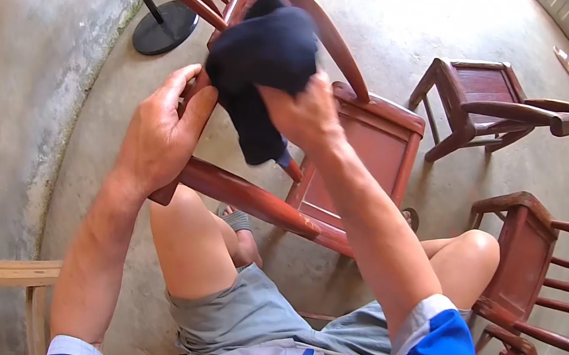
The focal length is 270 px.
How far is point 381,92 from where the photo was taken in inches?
37.13

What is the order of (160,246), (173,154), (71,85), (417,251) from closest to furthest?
1. (173,154)
2. (417,251)
3. (160,246)
4. (71,85)

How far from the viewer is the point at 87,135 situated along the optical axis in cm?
96.3

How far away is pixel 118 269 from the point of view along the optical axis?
0.23 m

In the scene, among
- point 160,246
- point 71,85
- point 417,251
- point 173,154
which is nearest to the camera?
point 173,154

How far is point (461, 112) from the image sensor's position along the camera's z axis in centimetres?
61.1

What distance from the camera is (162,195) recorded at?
0.836 ft

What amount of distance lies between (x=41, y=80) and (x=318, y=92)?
115.0 cm

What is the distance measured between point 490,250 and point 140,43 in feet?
4.73

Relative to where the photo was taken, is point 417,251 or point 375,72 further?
point 375,72

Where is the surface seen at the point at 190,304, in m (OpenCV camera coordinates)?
(-0.155, 0.214, 0.391)

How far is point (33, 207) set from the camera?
0.79 m

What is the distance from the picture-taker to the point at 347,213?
28.0cm

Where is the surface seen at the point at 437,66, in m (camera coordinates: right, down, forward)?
(0.472, -0.338, 0.660)

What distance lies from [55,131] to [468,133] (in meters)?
1.58

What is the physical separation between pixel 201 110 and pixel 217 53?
0.06 m

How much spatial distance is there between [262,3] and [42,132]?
1193mm

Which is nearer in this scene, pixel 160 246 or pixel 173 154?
pixel 173 154

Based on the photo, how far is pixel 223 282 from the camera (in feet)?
1.41

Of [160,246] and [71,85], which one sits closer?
[160,246]

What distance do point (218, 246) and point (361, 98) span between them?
436mm

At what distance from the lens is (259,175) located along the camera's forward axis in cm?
90.4

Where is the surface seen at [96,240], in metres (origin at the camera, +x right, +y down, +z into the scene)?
(-0.174, 0.059, 0.198)
